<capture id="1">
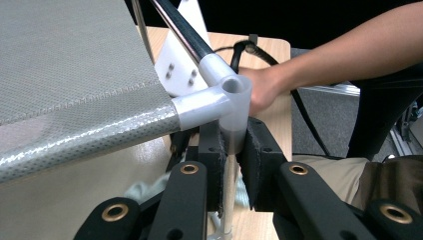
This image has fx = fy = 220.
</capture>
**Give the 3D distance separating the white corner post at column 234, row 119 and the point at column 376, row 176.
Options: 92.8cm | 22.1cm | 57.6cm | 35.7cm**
35.7cm

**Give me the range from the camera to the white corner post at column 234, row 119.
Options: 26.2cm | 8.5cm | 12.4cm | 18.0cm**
8.5cm

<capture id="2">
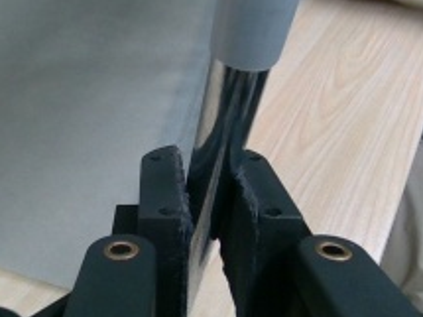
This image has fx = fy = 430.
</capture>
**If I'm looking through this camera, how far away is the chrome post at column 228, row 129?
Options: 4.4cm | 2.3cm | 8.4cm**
8.4cm

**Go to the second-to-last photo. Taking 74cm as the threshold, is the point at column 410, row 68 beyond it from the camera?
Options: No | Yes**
No

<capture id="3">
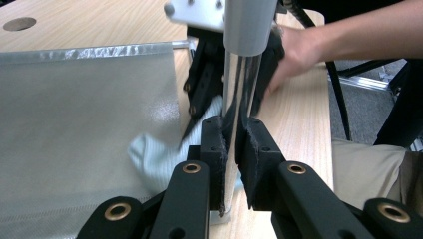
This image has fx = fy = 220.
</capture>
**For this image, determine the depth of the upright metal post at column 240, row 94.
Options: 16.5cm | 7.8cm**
7.8cm

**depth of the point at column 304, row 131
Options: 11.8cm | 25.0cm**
25.0cm

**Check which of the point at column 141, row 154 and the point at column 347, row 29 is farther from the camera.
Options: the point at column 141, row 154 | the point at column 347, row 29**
the point at column 347, row 29

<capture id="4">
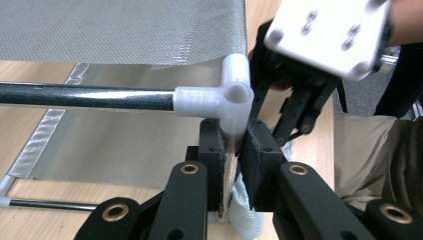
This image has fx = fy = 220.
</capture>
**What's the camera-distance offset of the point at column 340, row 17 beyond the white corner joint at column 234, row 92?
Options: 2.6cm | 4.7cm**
2.6cm

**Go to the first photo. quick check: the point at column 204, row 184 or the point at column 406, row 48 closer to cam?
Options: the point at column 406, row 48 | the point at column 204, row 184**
the point at column 204, row 184

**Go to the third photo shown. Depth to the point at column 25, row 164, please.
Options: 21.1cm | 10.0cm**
21.1cm

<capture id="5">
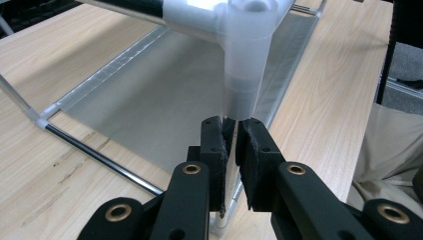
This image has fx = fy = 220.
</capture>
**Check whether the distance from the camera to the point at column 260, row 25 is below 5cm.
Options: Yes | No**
No

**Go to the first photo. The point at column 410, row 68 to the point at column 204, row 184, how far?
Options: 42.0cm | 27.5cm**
42.0cm

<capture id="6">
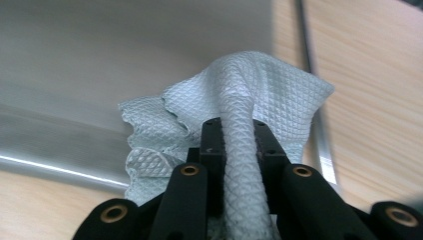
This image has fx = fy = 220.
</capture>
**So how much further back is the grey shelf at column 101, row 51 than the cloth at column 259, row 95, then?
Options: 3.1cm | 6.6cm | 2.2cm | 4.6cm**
4.6cm

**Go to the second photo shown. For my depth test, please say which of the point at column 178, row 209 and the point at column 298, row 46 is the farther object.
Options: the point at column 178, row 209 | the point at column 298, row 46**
the point at column 298, row 46

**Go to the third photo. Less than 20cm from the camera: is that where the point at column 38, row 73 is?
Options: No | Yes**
No

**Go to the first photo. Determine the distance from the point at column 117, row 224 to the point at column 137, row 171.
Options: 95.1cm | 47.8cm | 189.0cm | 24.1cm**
24.1cm

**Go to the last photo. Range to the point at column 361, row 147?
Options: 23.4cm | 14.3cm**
14.3cm

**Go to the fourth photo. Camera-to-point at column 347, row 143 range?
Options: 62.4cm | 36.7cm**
36.7cm

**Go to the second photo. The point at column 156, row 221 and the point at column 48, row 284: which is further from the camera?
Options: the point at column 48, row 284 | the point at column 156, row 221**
the point at column 48, row 284

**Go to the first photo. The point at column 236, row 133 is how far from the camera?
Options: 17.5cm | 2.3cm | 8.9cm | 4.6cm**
8.9cm

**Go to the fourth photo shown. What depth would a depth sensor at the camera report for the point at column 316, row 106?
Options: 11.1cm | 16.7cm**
16.7cm

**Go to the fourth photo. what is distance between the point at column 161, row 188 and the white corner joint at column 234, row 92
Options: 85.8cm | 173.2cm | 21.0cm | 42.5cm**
21.0cm

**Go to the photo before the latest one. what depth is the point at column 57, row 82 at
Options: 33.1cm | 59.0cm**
33.1cm

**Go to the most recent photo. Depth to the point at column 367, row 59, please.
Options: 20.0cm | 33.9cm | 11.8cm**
20.0cm

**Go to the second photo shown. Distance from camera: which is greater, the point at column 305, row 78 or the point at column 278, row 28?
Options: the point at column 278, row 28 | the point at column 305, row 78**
the point at column 305, row 78

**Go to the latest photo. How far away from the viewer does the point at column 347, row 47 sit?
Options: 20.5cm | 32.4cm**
20.5cm

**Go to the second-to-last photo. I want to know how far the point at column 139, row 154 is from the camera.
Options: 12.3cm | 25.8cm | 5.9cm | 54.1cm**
25.8cm

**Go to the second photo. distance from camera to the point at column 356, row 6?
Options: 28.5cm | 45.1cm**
45.1cm

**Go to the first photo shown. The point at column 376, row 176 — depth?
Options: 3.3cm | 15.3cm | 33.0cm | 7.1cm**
33.0cm

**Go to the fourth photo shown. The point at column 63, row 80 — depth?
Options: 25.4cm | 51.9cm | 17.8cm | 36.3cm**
36.3cm

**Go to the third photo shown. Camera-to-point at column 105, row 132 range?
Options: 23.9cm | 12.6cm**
23.9cm

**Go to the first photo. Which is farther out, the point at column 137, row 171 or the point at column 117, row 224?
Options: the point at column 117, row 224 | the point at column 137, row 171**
the point at column 137, row 171

